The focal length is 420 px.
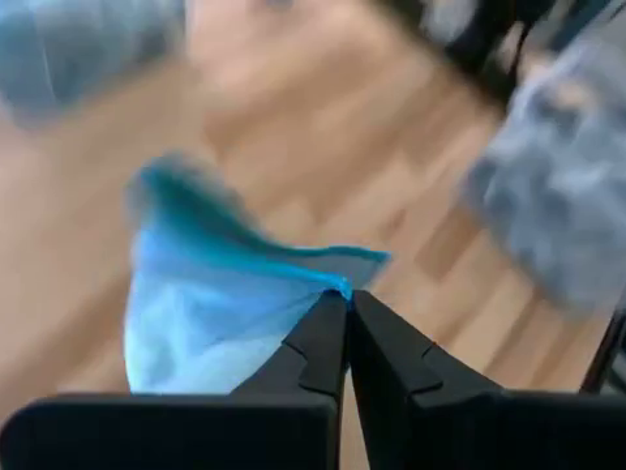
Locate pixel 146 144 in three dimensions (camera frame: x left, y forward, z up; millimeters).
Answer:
(170, 430, 93)

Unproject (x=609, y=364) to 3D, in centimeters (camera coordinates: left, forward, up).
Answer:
(-34.4, 48.5, -15.1)

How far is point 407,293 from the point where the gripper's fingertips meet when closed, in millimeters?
351

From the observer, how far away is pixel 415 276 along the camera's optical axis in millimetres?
458

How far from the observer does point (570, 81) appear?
452 mm

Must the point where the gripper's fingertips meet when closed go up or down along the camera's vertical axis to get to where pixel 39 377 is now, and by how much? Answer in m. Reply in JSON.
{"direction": "down", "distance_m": 0.091}

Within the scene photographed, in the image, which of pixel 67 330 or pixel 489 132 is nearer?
pixel 67 330

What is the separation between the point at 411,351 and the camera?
0.231ft

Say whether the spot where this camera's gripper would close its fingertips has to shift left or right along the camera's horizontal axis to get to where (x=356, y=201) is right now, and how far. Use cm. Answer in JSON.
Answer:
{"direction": "right", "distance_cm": 4.0}

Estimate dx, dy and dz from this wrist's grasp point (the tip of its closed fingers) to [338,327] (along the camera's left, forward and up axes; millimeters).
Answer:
(5, -29, 2)

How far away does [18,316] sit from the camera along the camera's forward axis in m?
0.334

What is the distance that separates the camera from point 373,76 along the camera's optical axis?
0.570m

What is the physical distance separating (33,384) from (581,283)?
52.9 centimetres

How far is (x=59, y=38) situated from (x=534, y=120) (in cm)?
42.6

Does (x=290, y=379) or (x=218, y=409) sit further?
(x=290, y=379)

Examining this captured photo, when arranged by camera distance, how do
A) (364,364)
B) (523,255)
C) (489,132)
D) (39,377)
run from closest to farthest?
(364,364)
(39,377)
(523,255)
(489,132)

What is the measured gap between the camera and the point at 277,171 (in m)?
0.462

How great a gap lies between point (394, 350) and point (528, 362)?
45.6cm

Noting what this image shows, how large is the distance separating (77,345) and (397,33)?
1.887 feet

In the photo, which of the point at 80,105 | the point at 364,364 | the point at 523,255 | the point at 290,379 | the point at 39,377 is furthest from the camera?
the point at 523,255

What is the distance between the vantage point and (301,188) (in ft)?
1.516

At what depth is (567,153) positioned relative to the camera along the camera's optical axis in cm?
43.1

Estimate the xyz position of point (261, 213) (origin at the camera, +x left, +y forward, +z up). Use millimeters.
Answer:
(53, 435, 22)

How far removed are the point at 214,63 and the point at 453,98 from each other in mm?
330

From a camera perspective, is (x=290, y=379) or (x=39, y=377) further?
(x=39, y=377)

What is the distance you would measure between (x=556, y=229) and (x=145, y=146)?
43.6 centimetres

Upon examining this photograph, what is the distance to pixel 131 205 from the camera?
0.399 meters
